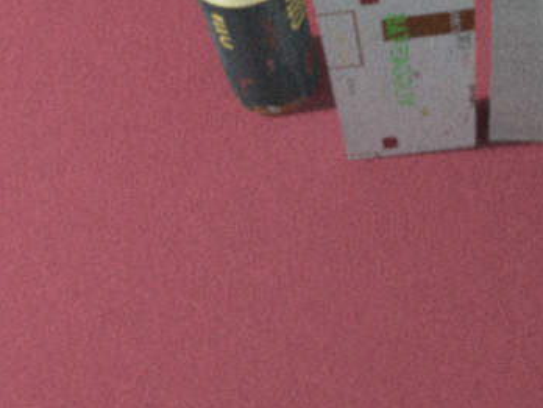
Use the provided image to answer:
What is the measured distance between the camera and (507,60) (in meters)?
0.540

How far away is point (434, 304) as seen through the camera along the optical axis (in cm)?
56.7

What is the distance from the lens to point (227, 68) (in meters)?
0.630

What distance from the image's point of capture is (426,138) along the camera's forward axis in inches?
23.92

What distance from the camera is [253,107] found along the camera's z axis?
654mm

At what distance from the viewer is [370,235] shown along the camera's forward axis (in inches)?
23.59
